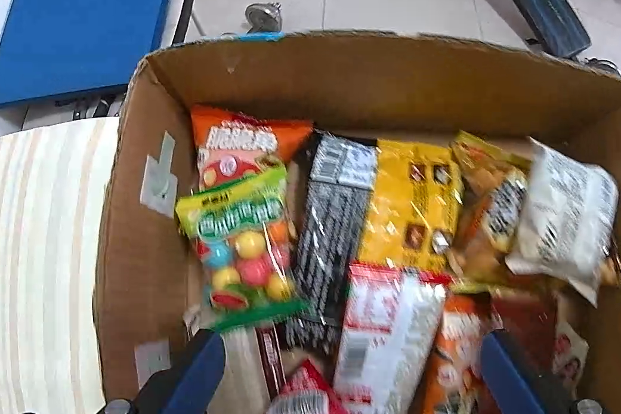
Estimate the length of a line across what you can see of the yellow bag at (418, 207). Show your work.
Real span ≈ 6.3 cm
Edge pixels: (370, 198), (459, 215)
Span in pixels = √((459 - 370)² + (215 - 198)²) = 91 px
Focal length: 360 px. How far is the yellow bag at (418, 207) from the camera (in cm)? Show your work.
Distance = focal length × real span / span in pixels = 360 × 6.3 / 91 = 24.9 cm
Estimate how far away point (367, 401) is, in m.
0.23
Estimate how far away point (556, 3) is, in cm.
119.9
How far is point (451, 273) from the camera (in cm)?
23.3
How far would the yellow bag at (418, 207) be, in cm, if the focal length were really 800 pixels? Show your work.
Distance = focal length × real span / span in pixels = 800 × 6.3 / 91 = 55.4 cm
